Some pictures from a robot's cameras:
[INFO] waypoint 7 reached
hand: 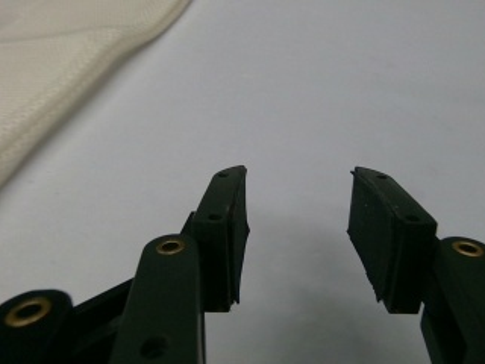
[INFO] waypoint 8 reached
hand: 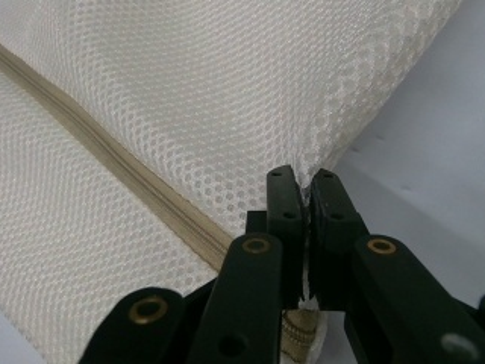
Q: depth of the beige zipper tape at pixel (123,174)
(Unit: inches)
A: 6.6 in
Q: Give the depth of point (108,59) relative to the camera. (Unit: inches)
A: 7.3 in
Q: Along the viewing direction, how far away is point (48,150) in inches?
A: 7.6 in
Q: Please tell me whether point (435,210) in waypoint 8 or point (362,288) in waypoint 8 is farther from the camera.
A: point (435,210) in waypoint 8
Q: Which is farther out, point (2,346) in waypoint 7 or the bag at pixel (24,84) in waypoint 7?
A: the bag at pixel (24,84) in waypoint 7
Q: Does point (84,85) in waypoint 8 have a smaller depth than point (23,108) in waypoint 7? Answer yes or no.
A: yes
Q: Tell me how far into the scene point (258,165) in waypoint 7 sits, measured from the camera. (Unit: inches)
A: 7.0 in
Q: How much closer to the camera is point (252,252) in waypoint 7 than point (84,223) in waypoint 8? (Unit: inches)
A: 1.1 in
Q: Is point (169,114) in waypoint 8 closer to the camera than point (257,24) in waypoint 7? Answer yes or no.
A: yes
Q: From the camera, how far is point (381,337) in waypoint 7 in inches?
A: 4.5 in
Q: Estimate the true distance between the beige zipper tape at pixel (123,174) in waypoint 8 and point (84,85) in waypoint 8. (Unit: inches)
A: 2.4 in
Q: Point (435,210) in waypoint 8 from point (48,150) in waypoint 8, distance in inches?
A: 7.9 in
